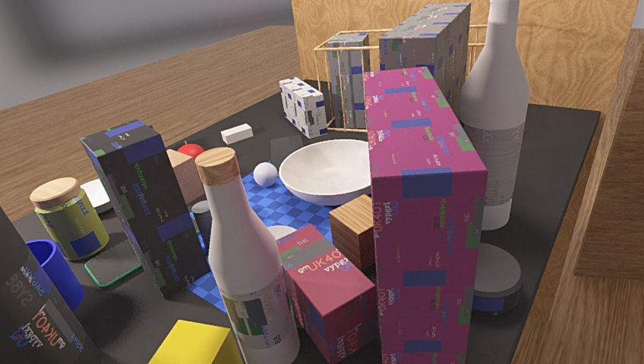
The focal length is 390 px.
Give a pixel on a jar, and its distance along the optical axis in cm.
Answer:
(70, 218), 53.8 cm

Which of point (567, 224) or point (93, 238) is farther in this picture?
point (567, 224)

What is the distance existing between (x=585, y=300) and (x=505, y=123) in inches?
40.88

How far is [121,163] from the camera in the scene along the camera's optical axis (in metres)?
0.40

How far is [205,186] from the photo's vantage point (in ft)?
0.96

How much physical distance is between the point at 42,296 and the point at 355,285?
0.930 feet

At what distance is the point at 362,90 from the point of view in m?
0.81

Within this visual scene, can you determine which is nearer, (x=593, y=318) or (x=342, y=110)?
(x=342, y=110)

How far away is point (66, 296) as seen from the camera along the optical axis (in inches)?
18.88

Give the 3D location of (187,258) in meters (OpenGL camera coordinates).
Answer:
(-0.171, -0.097, -0.489)

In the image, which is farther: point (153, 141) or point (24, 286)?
point (153, 141)

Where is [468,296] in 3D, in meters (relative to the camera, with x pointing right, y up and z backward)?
(0.094, -0.073, -0.245)

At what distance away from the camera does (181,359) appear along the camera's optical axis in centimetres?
34.4

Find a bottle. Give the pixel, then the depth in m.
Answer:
(247, 265), 0.313 m

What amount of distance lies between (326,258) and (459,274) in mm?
190

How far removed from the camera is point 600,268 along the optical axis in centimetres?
122.6

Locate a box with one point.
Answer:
[422, 217]

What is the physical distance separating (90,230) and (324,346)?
400 mm

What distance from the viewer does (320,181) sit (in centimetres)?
68.0

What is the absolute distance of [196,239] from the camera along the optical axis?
1.604 feet
